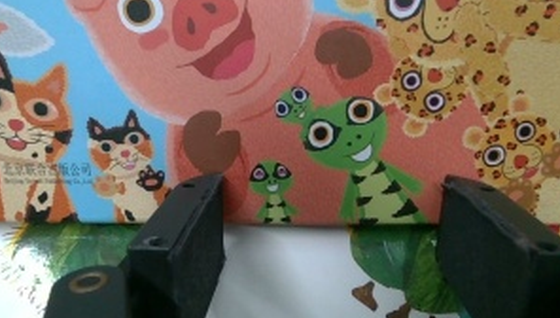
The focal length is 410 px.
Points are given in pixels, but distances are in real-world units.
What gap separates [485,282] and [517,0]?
5.5cm

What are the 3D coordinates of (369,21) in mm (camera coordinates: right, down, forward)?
(18, -27, 82)

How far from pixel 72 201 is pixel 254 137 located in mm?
45

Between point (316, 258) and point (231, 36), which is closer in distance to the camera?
point (231, 36)

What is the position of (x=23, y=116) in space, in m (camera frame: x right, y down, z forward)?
(-0.056, -0.009, 0.091)

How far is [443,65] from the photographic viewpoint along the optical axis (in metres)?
0.083

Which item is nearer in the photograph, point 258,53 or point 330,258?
point 258,53

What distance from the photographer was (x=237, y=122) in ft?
0.289

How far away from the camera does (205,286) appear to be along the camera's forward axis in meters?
0.078

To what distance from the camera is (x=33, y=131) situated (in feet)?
0.300

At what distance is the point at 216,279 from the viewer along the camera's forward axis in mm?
95

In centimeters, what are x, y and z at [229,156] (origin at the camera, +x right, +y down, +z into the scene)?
(-1.1, -0.1, 9.0)

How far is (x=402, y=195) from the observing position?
91 mm

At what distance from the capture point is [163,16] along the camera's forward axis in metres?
0.083

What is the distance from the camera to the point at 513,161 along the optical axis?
0.088 metres

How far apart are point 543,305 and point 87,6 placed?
97mm

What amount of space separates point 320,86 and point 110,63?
4.3 centimetres

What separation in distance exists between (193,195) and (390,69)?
0.154 feet

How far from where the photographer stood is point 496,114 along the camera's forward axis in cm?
8.5
